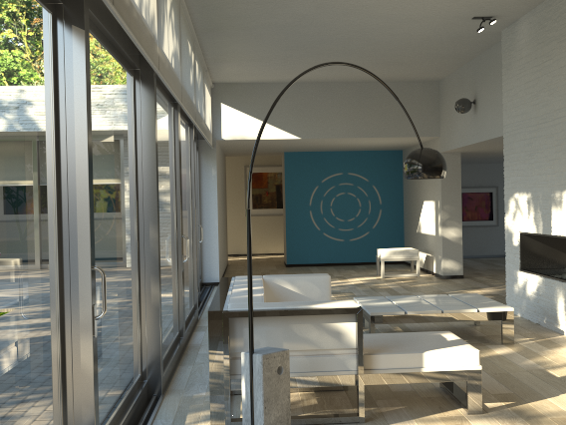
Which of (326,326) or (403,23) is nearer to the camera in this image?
(326,326)

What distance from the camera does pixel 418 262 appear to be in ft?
46.0

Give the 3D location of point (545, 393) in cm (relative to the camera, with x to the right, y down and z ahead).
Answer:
(165, 114, 547)

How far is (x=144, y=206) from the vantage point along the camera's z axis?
5729 mm

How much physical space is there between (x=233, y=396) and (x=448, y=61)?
7133mm

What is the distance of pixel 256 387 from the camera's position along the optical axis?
446 cm

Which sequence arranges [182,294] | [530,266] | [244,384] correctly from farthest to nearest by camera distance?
[530,266]
[182,294]
[244,384]

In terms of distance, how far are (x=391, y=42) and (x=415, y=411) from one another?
592 cm

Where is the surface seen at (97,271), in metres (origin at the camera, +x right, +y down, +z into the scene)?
(-0.88, 0.28, 4.25)

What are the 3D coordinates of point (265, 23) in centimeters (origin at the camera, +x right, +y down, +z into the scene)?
(-17, -191, 898)

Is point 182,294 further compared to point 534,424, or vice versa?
point 182,294

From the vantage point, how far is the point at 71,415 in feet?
12.7

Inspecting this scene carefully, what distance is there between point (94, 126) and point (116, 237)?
2.65ft

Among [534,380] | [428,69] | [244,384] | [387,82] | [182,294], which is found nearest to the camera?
[244,384]

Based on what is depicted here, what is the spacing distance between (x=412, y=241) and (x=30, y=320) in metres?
13.2

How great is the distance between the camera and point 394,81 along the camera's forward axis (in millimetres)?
13434

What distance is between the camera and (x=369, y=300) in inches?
322

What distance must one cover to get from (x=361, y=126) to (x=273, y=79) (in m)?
1.54

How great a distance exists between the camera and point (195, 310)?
9468mm

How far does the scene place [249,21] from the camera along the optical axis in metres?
8.87

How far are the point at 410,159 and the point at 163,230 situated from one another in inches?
78.4

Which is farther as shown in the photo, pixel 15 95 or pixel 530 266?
pixel 530 266

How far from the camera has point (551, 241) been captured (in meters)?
9.04
